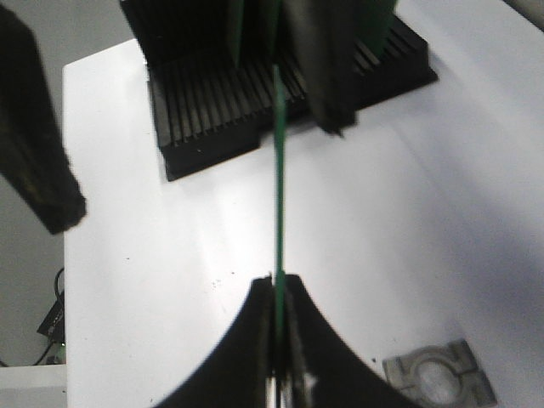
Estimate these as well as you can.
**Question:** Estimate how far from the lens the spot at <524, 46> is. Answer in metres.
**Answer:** 0.392 m

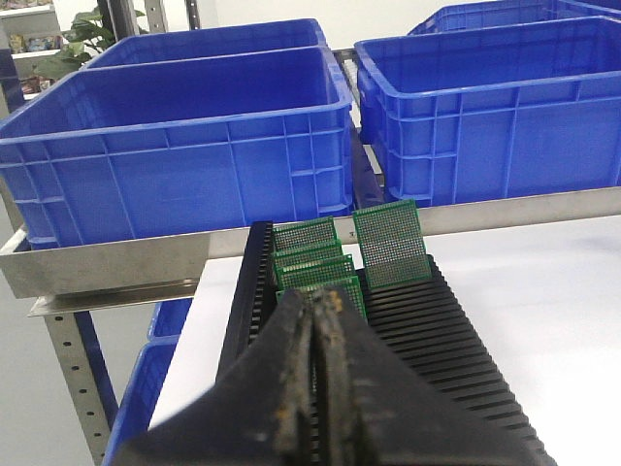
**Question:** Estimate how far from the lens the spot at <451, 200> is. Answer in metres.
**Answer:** 0.598 m

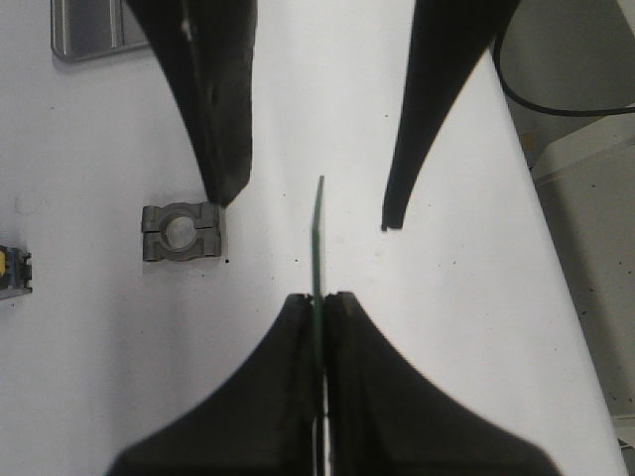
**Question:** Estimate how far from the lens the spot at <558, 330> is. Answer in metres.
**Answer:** 0.300 m

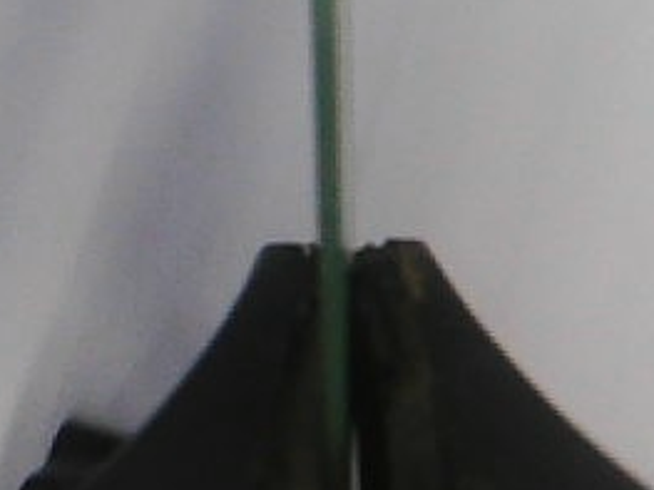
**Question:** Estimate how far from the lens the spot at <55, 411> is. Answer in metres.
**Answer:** 0.359 m

